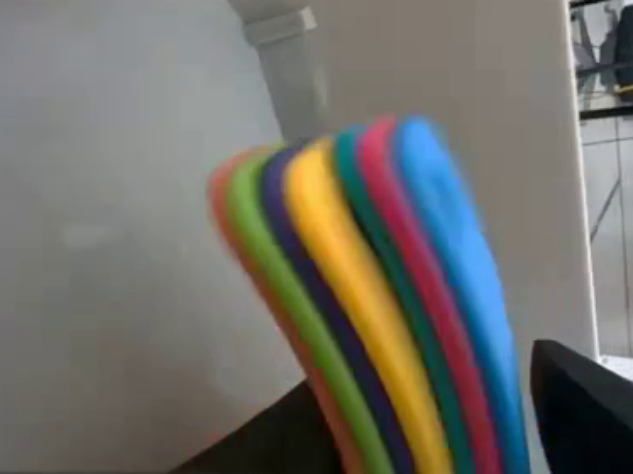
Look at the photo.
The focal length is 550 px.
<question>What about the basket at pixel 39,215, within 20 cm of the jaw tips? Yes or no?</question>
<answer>yes</answer>
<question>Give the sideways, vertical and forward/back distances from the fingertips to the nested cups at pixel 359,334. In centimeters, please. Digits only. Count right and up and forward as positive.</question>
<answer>-2, 2, -3</answer>
